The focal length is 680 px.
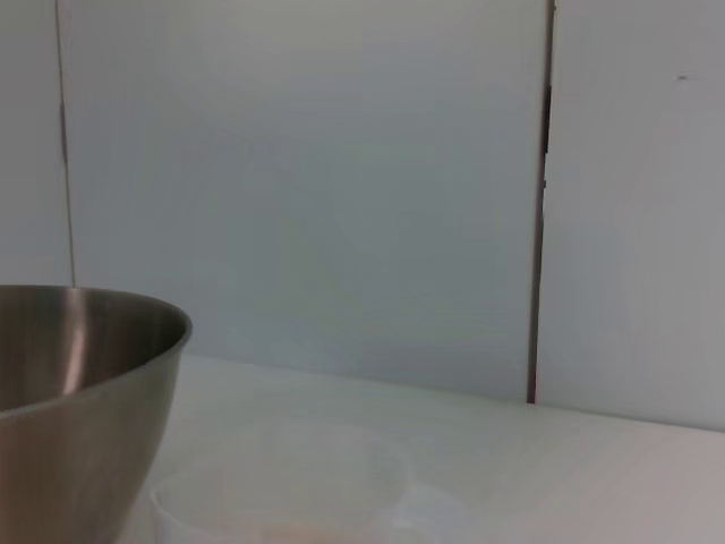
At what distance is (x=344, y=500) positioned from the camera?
341mm

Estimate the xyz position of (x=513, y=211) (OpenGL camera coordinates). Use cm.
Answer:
(9.3, 4.1, -44.7)

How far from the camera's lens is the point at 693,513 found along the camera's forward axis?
333 millimetres

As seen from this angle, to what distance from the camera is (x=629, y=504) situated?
0.341 meters

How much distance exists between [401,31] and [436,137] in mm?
73

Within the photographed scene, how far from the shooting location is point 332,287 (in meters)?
0.509

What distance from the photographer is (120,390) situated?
0.230 metres

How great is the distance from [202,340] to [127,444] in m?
0.327

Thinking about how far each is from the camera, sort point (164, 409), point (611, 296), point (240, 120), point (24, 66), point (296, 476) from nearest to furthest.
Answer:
point (164, 409), point (296, 476), point (611, 296), point (240, 120), point (24, 66)

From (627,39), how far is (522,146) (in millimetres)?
84

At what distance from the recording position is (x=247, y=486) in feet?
1.159

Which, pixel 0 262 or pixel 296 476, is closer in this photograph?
pixel 296 476

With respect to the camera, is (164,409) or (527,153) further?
(527,153)

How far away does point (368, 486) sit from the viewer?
0.355m

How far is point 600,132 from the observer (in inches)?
16.48

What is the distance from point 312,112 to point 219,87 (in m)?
0.080

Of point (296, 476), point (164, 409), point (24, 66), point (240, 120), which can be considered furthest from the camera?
point (24, 66)

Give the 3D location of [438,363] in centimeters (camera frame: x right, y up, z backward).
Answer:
(4.9, -6.4, -48.9)

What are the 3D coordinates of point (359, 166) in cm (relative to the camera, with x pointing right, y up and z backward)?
(-0.7, 7.6, -48.2)

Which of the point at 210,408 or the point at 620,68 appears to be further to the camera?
the point at 210,408

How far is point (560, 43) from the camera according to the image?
0.418 m

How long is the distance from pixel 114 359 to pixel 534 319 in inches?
10.29

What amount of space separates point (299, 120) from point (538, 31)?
6.84 inches
